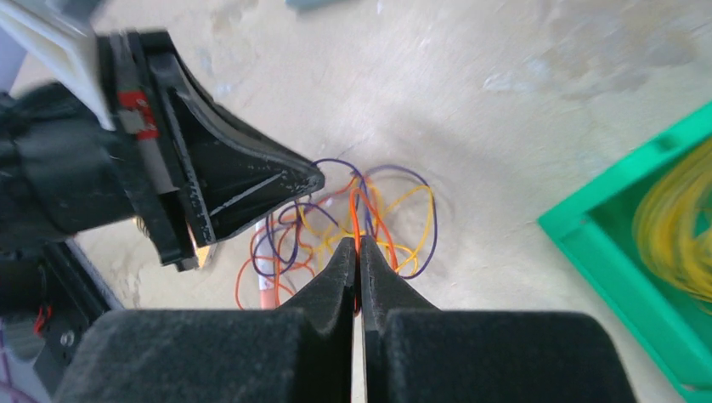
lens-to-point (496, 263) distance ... 9.5 inches
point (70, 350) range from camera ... 15.7 inches
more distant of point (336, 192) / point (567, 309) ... Point (336, 192)
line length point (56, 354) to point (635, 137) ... 22.7 inches
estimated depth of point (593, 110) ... 8.8 inches
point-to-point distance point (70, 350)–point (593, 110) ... 21.1 inches
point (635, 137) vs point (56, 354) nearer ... Point (635, 137)
